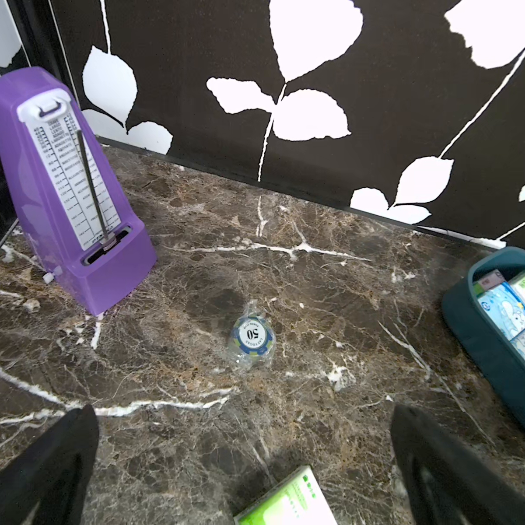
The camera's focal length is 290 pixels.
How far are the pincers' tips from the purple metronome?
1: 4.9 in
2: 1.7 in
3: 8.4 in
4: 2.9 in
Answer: 3
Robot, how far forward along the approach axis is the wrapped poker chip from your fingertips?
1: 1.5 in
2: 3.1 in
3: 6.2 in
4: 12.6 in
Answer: 3
